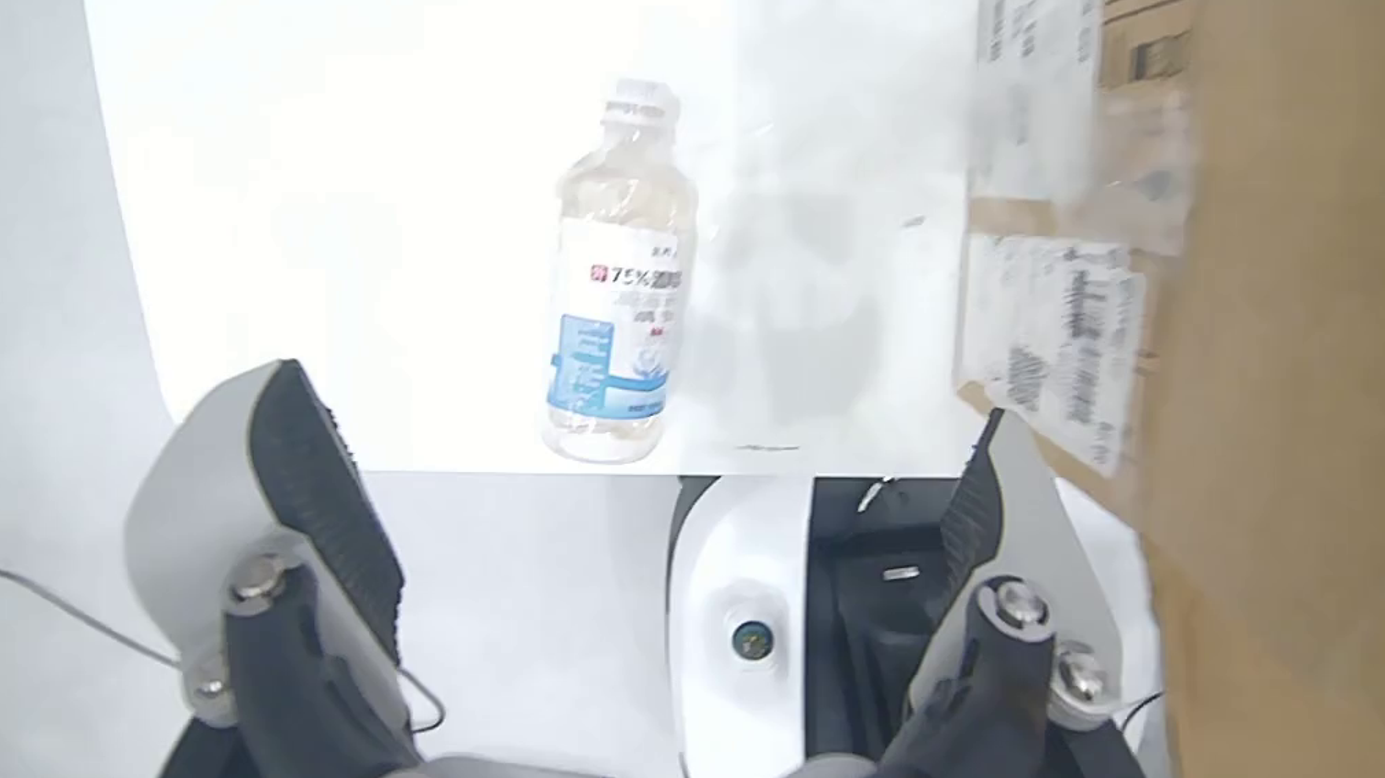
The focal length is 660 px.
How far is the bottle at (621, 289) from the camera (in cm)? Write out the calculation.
Actual span ≈ 18.0 cm
Edges: (612, 463), (633, 80)
Apparent span = √((633 - 612)² + (463 - 80)²) = 384 px
Distance from the camera = focal length × actual span / apparent span = 660 × 18.0 / 384 = 30.9 cm
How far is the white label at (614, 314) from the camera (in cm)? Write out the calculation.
Actual span ≈ 9.0 cm
Edges: (602, 418), (626, 226)
Apparent span = √((626 - 602)² + (418 - 226)²) = 193 px
Distance from the camera = focal length × actual span / apparent span = 660 × 9.0 / 193 = 30.8 cm
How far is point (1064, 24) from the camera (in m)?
0.244
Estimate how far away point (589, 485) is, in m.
1.083
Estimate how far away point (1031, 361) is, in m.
0.286
